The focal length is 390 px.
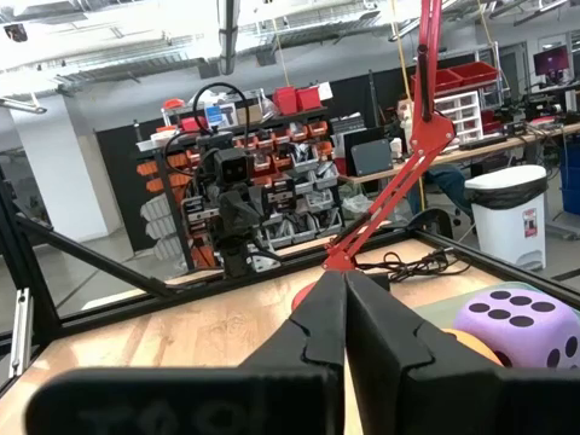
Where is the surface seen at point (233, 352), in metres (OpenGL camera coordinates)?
(-0.075, -0.180, -0.528)

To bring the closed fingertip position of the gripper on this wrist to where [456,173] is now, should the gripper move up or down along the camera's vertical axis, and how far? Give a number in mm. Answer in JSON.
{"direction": "up", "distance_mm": 277}

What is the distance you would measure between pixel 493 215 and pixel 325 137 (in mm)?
1010

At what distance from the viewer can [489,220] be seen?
208.1 cm

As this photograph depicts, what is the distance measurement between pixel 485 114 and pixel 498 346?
2723 mm

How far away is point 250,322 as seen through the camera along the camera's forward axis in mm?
602

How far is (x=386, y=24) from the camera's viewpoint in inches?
187.93

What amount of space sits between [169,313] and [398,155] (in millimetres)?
1948

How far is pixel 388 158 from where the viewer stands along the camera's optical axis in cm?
219.6

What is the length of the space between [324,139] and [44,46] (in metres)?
3.268

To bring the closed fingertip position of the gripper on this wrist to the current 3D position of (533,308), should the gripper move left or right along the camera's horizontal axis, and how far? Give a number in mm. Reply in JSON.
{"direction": "right", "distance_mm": 185}

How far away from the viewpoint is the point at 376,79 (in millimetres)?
4593

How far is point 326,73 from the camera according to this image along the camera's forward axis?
15.930 ft

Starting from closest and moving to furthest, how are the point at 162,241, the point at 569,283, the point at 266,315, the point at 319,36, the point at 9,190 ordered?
the point at 266,315 → the point at 9,190 → the point at 569,283 → the point at 162,241 → the point at 319,36

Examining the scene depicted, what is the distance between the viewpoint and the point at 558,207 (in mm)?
3050

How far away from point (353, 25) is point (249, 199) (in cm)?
480.0

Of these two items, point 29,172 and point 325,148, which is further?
point 29,172

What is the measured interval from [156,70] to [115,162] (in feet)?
5.074

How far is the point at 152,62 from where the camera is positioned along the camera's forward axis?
4.618m

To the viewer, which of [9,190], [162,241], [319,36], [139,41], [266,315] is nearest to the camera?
[266,315]

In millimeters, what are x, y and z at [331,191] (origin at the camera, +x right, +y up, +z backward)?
(240, 148, -2240)

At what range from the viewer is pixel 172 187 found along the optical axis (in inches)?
91.93

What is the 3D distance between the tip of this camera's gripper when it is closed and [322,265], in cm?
66.7

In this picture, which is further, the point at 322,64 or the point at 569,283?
the point at 322,64

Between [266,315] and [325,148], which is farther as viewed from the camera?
[325,148]

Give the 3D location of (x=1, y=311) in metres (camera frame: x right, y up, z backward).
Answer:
(-2.268, -0.738, -3.163)

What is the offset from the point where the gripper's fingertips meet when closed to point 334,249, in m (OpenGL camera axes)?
(0.048, -0.027, -0.454)
